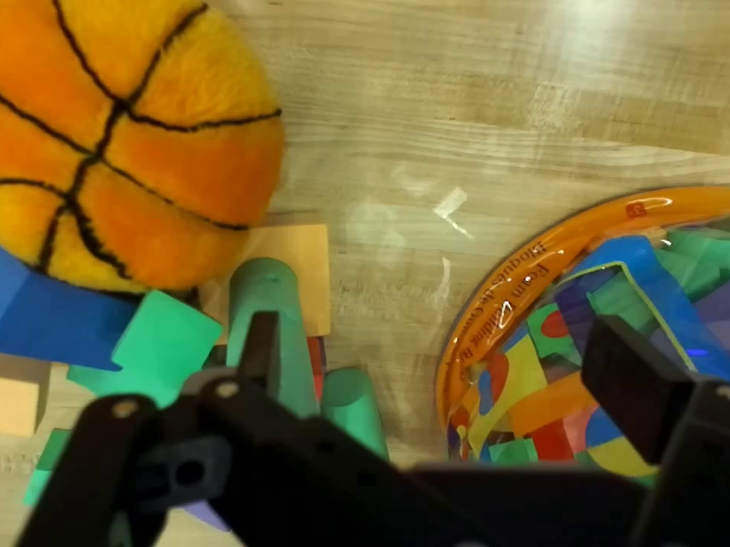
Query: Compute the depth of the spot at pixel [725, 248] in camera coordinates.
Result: about 296mm
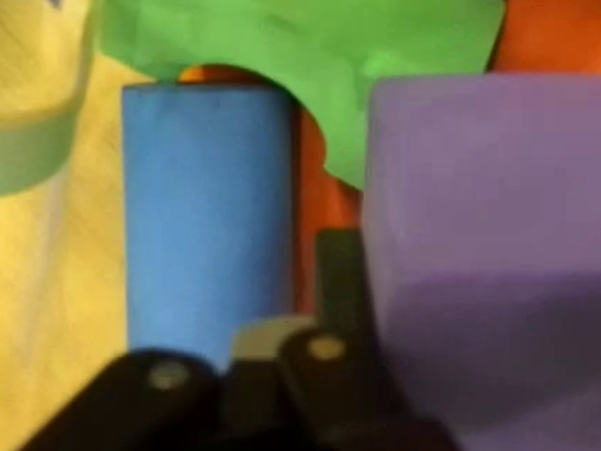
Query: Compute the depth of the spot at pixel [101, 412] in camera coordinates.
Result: about 111mm
